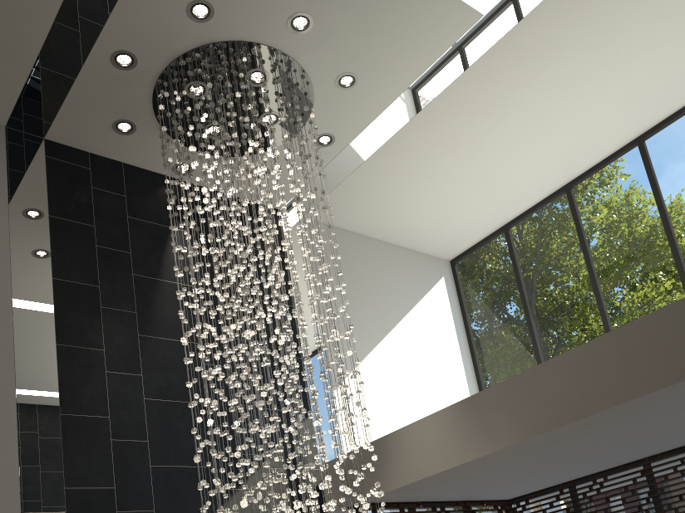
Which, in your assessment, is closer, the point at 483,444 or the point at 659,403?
the point at 659,403

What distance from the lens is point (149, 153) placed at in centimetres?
672

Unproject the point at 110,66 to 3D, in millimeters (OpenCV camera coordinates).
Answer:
(-1708, -1352, 5837)

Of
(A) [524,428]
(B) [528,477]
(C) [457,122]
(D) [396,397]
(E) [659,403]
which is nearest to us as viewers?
(E) [659,403]

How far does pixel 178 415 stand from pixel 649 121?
5.34 m

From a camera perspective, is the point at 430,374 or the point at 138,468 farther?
the point at 430,374

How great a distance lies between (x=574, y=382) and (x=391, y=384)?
2.90 m

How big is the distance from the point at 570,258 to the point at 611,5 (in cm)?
268

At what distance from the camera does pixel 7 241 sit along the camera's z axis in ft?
18.5

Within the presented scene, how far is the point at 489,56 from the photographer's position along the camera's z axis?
6.37m

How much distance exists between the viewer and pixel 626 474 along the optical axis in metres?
6.71

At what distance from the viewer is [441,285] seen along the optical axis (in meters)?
8.96

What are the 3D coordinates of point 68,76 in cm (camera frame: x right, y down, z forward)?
(-203, -128, 585)

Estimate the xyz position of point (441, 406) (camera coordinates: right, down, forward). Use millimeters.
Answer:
(1106, 1652, 7886)

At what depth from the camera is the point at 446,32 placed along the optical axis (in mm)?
6081

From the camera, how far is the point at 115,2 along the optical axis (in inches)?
212

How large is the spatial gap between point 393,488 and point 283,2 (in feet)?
12.6

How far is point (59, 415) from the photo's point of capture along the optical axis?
17.0 feet

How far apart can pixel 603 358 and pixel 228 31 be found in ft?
11.7

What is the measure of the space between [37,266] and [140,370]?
1.08 metres

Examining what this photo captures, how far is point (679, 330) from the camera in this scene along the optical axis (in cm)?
444

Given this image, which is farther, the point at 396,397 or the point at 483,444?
the point at 396,397

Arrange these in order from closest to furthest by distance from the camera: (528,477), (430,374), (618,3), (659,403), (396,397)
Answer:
(659,403) → (618,3) → (528,477) → (396,397) → (430,374)
